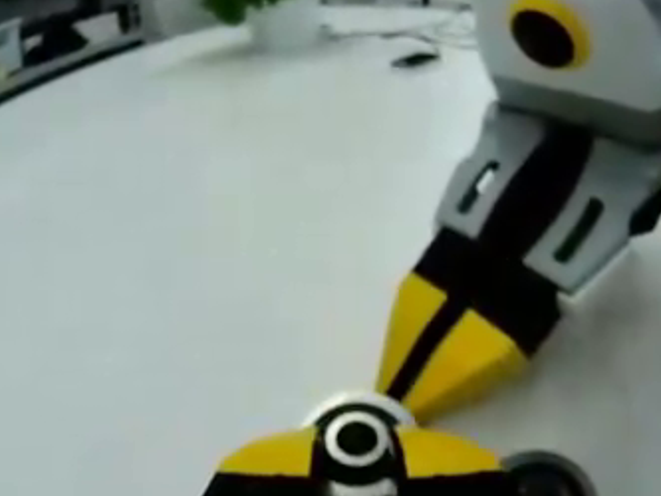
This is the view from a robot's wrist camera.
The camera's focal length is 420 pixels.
The photo places the spot at (128, 42) at a depth of 87.9 inches.
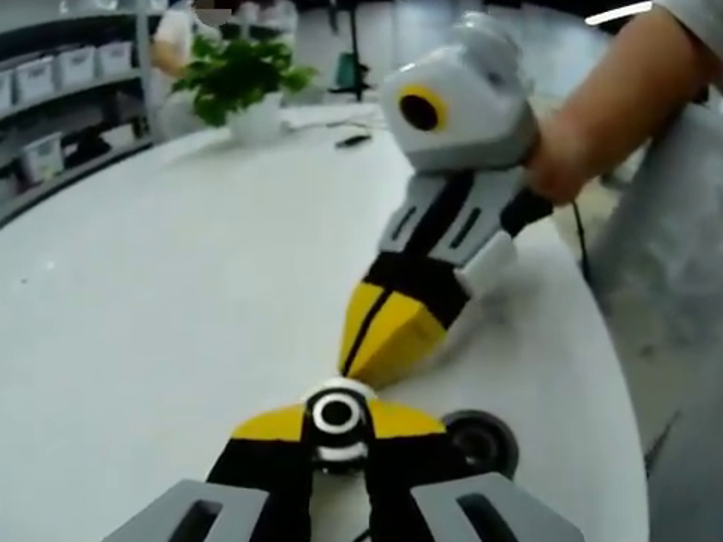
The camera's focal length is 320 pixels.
The photo places the small metal wheel at (339, 415) at a depth of 5.0 inches.
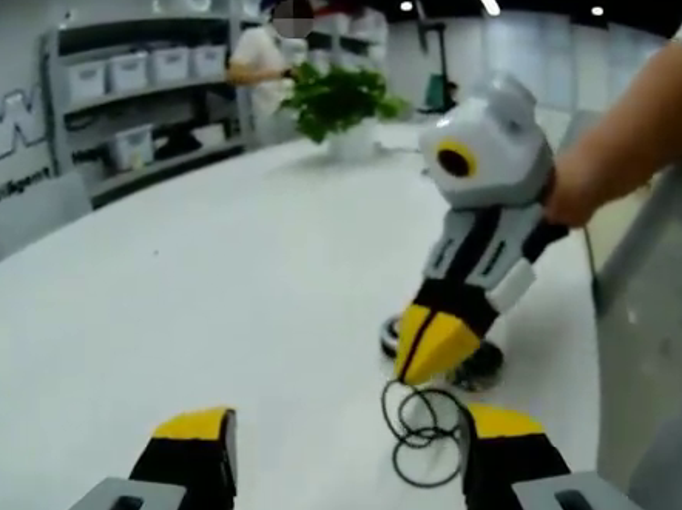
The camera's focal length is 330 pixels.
The photo places the spot at (93, 170) at a depth of 74.6 inches.
